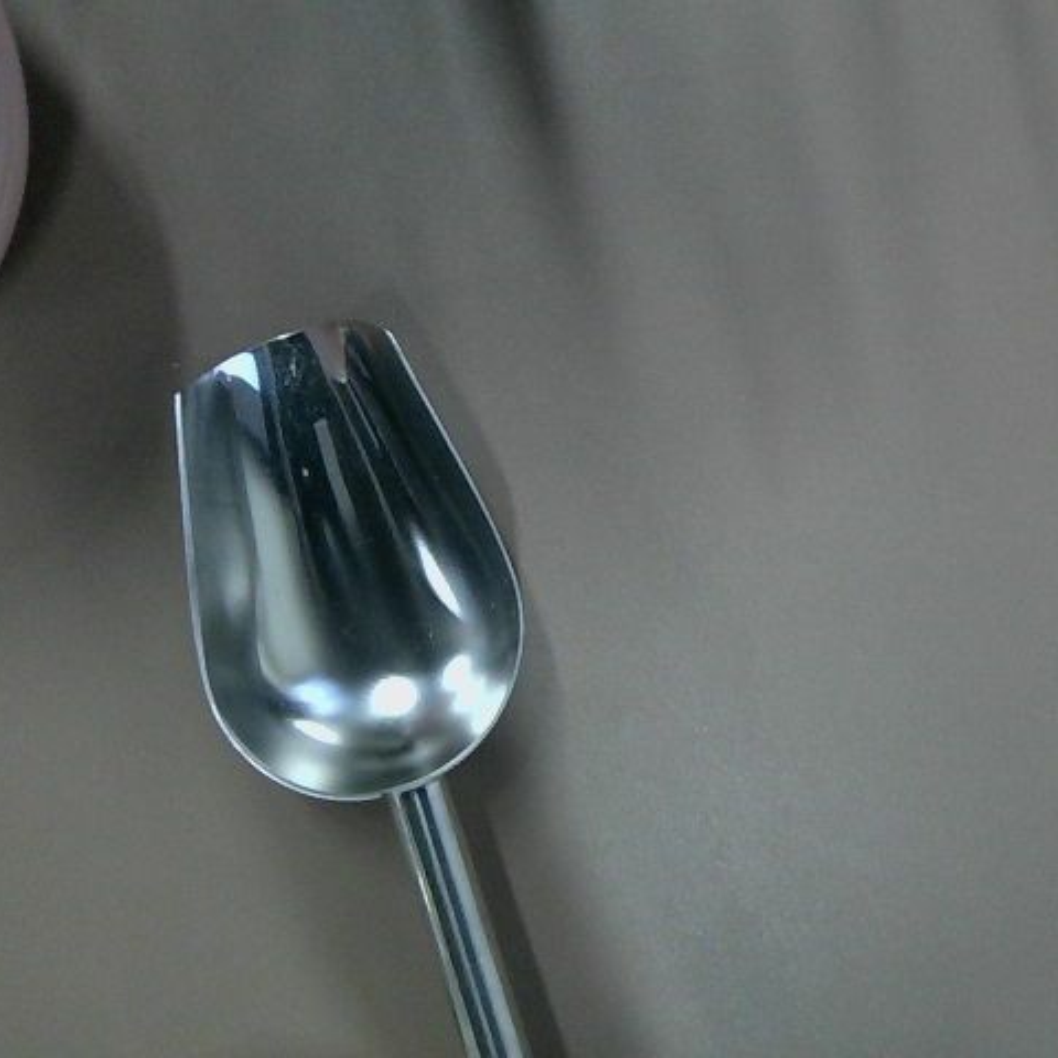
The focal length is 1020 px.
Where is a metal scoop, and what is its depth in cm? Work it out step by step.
Location: (349, 574)
Edge pixels: (215, 715), (513, 682)
Apparent span = √((513 − 215)² + (715 − 682)²) = 300 px
Actual span ≈ 8.9 cm
Depth = focal length × actual span / apparent span = 1020 × 8.9 / 300 = 30.3 cm
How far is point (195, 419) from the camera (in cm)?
31.1
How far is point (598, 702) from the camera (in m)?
0.347
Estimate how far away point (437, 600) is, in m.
0.316
